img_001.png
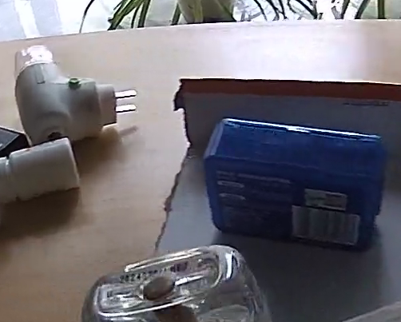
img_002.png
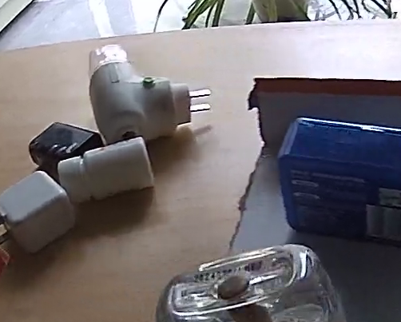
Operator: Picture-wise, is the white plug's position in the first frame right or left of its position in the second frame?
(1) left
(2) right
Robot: 1
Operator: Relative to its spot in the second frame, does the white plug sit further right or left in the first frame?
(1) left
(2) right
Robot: 1
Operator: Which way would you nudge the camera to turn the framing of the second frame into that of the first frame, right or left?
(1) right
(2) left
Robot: 1
